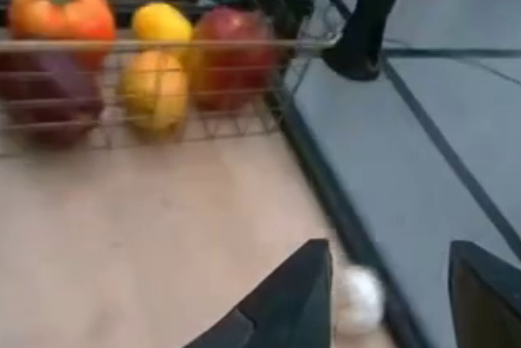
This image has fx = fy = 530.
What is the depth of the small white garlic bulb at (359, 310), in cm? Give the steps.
Actual size ≈ 4.5 cm
Endpoints: (359, 267), (359, 334)
Apparent size = 334 - 267 = 67 px
Distance from the camera = focal length · actual size / apparent size = 530 · 4.5 / 67 = 35.6 cm
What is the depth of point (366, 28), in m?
2.033
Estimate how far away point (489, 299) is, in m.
0.082
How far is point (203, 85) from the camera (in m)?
0.459
